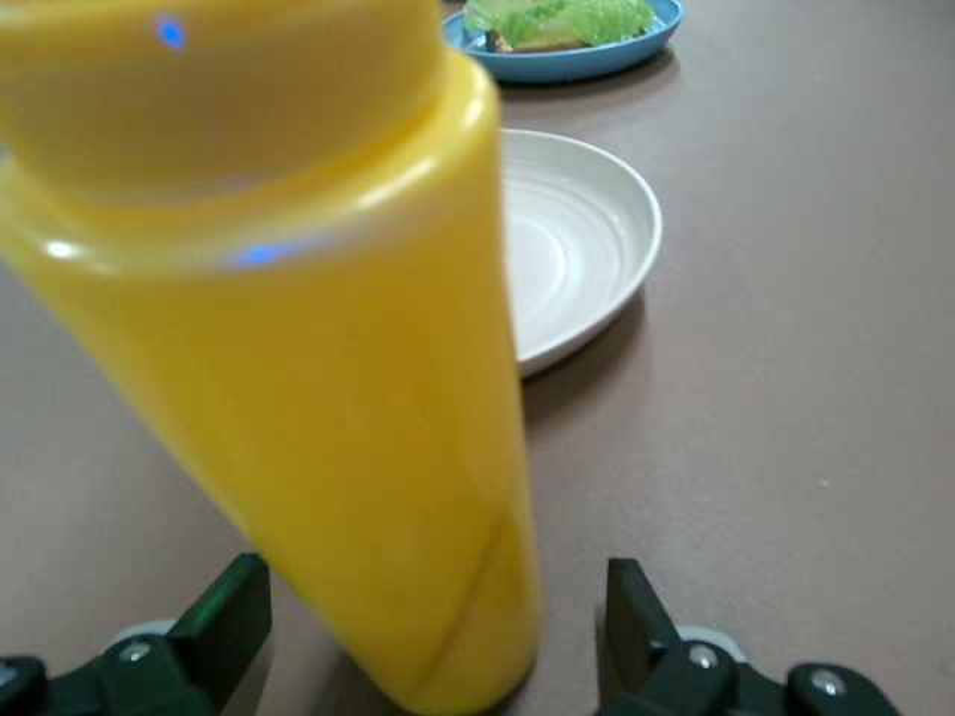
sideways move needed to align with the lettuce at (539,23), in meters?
Just about 0.058 m right.

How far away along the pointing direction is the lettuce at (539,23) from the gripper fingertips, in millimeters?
The lettuce at (539,23) is 310 mm ahead.

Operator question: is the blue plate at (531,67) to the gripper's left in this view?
no

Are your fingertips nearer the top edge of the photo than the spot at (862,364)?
No.

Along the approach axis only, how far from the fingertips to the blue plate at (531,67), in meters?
Around 0.271 m forward.

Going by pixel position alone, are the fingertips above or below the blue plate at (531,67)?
The fingertips appear below the blue plate at (531,67) in the 2D image.

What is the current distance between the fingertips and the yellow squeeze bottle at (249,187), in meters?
Around 0.126 m, I'd say.

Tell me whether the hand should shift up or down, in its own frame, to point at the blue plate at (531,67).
It's up in the gripper's frame.

